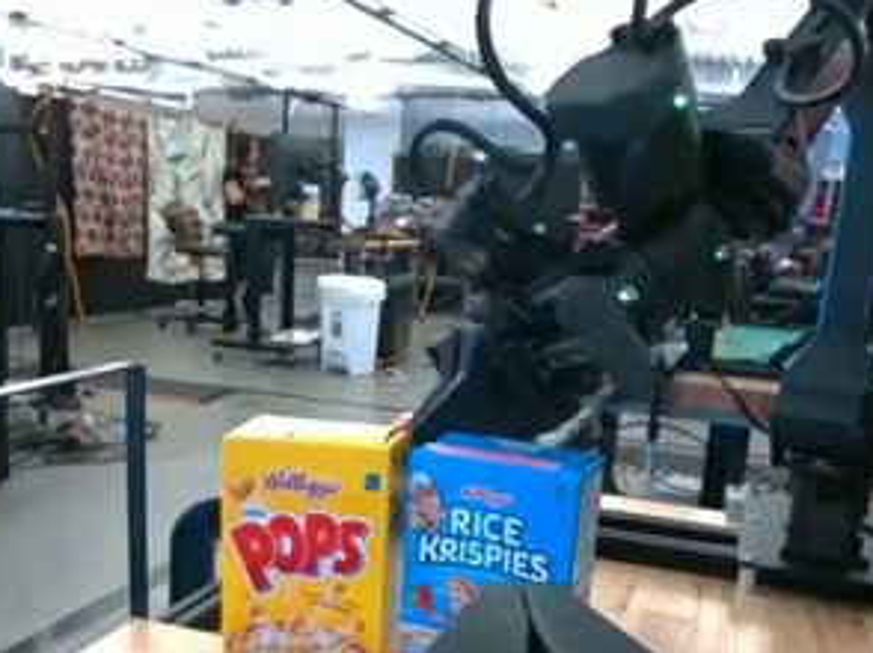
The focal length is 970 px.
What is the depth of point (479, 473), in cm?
38.2
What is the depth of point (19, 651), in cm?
242.8
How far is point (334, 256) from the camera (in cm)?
513.2
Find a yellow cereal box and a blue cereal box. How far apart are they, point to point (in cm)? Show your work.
Yellow cereal box: pixel (313, 470), depth ~ 39.2 cm
Blue cereal box: pixel (506, 497), depth ~ 37.9 cm
Difference across the image ~ 7.8 cm
Depth difference = 39.2 - 37.9 = 1.3 cm
Total distance = sqrt(difference across the image**2 + depth difference**2) = sqrt(7.8**2 + 1.3**2) = 7.9 cm
